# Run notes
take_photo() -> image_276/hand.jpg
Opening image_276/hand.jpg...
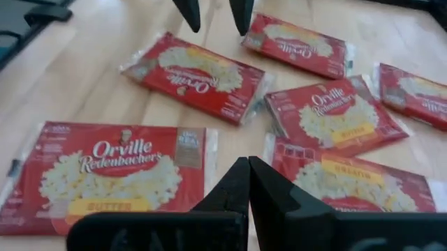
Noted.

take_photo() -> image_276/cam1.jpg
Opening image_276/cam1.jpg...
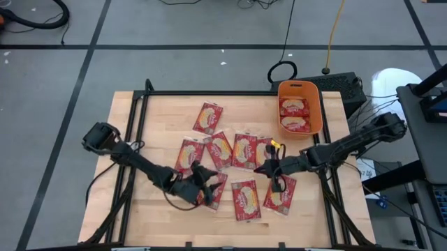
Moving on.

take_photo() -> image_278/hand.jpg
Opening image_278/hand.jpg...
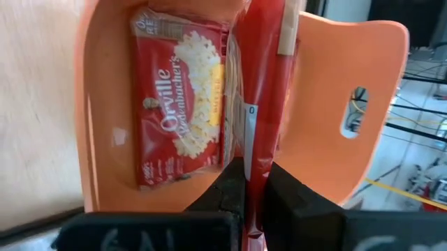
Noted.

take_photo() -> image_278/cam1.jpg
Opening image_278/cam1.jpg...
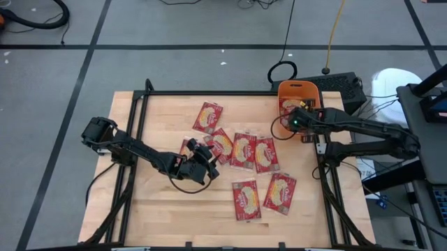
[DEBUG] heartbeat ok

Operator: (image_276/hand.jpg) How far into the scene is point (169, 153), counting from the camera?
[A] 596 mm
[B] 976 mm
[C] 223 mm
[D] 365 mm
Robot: [C]
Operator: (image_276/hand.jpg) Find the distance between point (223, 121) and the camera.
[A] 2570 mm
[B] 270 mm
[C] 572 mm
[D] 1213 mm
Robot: [B]
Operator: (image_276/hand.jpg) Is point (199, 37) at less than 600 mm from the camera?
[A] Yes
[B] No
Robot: [A]
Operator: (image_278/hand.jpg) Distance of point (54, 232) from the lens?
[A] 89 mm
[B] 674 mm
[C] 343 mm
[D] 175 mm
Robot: [D]
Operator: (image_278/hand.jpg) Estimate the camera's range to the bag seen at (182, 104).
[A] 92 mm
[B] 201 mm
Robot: [B]
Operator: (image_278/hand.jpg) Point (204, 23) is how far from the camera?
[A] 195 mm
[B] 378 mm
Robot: [A]
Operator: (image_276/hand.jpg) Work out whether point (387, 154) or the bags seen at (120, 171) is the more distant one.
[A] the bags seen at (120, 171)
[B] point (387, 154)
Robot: [B]
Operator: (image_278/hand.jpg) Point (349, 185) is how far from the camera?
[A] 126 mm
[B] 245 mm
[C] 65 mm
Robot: [B]
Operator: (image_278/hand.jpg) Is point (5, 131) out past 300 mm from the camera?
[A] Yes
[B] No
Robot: [B]
